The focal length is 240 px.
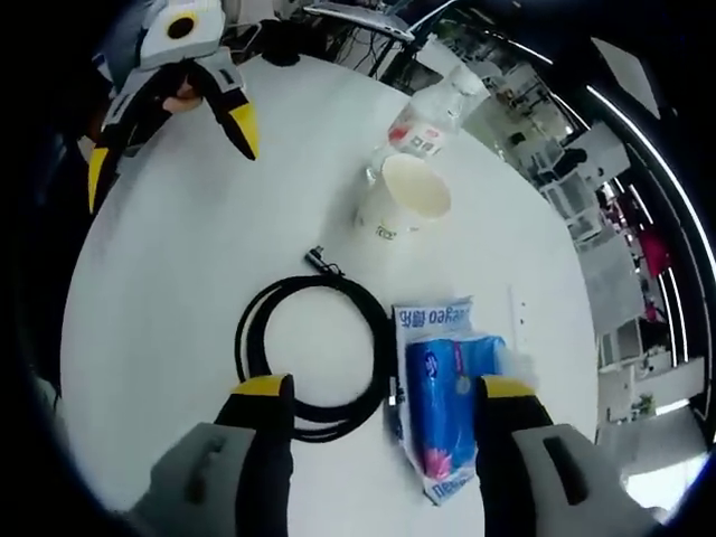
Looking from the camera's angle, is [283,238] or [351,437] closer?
[351,437]

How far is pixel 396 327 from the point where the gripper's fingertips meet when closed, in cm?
7.1

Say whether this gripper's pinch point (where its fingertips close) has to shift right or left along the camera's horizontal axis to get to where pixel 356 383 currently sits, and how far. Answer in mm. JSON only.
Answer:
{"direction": "left", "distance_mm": 34}

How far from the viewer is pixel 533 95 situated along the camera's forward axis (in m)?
3.13

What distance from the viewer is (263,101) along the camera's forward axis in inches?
9.93

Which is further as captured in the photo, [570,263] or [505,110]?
[505,110]

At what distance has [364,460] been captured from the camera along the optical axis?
0.16 meters

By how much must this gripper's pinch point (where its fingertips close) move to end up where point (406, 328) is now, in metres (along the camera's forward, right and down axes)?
(0.074, 0.010, -0.006)

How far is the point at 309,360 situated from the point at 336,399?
1.58 inches

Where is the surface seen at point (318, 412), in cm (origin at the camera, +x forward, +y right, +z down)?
(15.8, -5.0, 11.0)

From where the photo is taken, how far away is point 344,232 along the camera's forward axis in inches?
9.46

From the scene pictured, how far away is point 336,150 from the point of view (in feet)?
0.92

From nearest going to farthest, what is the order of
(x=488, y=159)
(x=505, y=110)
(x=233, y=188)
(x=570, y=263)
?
(x=233, y=188) → (x=488, y=159) → (x=570, y=263) → (x=505, y=110)

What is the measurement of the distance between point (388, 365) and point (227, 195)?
0.736 ft

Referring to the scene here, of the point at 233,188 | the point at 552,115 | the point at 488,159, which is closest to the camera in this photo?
the point at 233,188

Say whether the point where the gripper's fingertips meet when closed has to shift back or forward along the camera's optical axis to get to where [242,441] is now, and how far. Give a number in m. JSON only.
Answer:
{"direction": "back", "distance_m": 0.078}

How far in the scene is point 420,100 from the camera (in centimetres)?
18.6

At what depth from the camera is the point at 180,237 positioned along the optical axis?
0.15m

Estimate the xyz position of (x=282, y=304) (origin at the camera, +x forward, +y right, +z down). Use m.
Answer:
(0.183, -0.082, 0.027)

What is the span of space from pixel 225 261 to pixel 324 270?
0.298ft

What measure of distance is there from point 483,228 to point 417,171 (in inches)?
8.88

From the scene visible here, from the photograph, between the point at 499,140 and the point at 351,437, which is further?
the point at 499,140

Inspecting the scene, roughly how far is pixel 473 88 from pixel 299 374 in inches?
11.42

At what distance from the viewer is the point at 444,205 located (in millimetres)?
195

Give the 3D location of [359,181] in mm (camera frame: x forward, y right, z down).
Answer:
(277, -28, -111)

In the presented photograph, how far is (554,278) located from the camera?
48.2 centimetres

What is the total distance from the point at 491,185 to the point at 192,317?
56.5 centimetres
